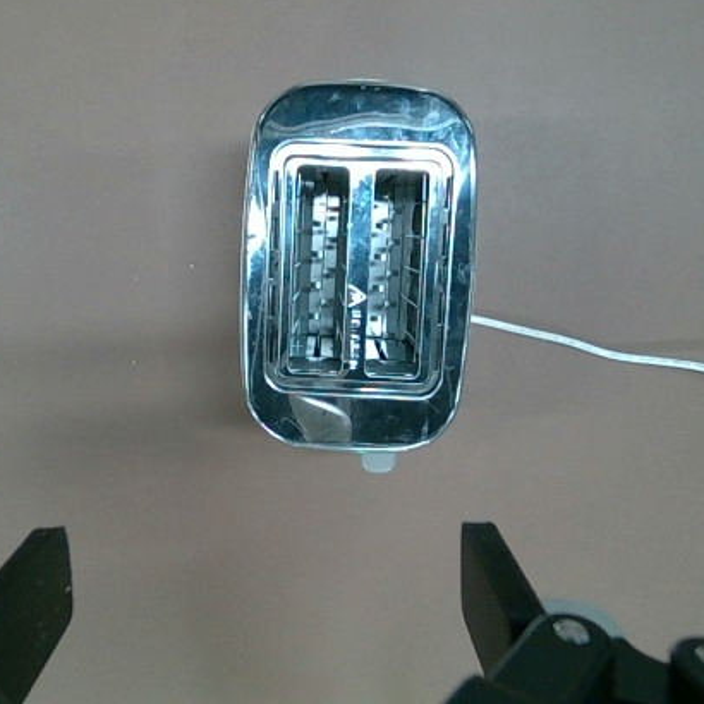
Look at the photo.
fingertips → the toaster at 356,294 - 28.9 centimetres
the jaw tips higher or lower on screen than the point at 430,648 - higher
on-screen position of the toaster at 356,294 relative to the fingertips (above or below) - above
